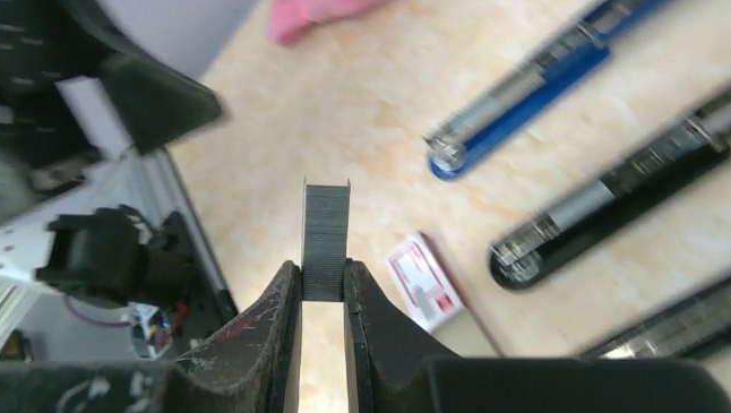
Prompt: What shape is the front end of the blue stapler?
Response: The front end of the blue stapler is rounded.

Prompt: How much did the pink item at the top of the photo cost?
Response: Can't tell from the photo.

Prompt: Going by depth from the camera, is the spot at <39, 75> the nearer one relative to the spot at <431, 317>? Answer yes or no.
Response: Yes.

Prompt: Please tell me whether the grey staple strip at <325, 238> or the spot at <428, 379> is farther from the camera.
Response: The grey staple strip at <325, 238>.

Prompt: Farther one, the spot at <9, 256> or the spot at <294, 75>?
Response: The spot at <294, 75>.

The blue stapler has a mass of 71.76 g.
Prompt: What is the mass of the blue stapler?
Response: 71.76 g

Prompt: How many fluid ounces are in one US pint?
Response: 16 fluid ounces

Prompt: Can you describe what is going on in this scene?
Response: A black two-fingered gripper is holding a ridged grey strip that looks like staples above a pale, patterned surface. Several staplers lie on the right, with a small red and white box near the gripper. Blurry black equipment and part of a pink item are visible toward the left and top.

